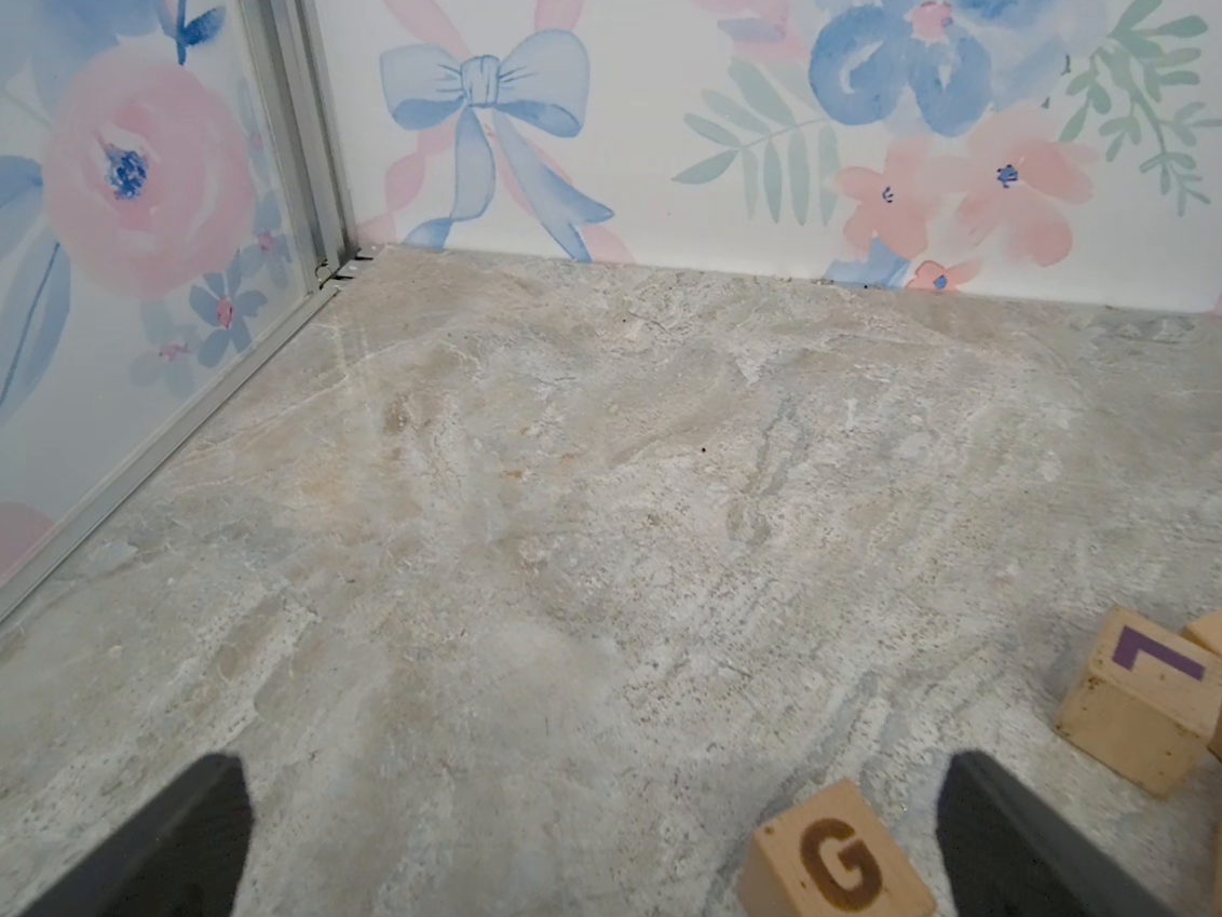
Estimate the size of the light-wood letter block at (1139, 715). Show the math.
Real size: about 4.0 cm
Opposite edges: (1112, 768), (1180, 636)
Apparent size = sqrt((1180 - 1112)^2 + (768 - 636)^2) = 148 px
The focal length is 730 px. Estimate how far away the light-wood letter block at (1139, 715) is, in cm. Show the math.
Depth = focal length * real size / apparent size = 730 * 4.0 / 148 = 19.7 cm
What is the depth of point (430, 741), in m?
0.221
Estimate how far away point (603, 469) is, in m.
0.319
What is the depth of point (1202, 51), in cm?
38.8
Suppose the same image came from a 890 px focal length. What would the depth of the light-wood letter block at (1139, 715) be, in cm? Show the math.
Depth = focal length * real size / apparent size = 890 * 4.0 / 148 = 24.1 cm
